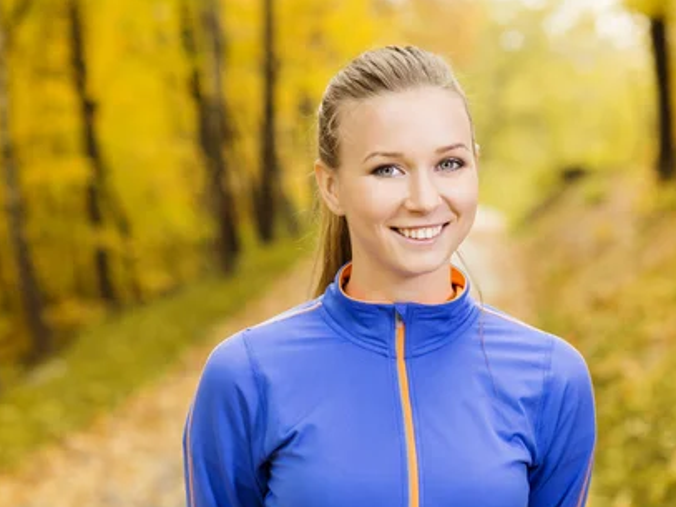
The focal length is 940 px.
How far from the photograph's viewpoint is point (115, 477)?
8644 mm

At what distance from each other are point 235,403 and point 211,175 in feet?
55.2

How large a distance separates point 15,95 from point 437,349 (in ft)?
51.6

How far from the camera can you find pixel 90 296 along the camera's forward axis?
24.7 meters

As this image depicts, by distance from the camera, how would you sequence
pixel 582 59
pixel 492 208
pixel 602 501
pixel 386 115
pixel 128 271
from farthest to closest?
pixel 492 208 → pixel 582 59 → pixel 128 271 → pixel 602 501 → pixel 386 115

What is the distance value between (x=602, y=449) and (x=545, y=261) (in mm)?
11745

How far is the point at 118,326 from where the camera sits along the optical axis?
16.3 meters

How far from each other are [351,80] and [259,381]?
0.69 meters

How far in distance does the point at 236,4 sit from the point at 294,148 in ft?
28.1

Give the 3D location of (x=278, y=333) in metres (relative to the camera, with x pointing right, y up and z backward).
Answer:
(-0.13, -0.18, -2.11)

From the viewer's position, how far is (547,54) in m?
31.6

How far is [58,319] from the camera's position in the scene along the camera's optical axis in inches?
824

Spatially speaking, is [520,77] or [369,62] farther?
[520,77]

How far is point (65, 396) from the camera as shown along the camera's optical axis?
11312 millimetres

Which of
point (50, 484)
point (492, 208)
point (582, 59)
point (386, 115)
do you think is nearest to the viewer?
point (386, 115)

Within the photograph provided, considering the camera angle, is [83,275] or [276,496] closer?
[276,496]

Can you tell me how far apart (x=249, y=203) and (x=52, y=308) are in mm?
10193

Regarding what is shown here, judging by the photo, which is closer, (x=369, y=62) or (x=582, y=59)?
(x=369, y=62)

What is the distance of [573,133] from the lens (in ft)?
99.8

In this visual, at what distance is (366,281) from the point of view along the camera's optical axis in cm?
217

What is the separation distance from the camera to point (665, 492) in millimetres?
6414

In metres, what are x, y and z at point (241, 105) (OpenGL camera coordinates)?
(-2.51, 3.85, -24.53)

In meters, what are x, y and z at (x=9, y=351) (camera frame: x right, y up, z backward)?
(-7.58, -2.26, -21.60)
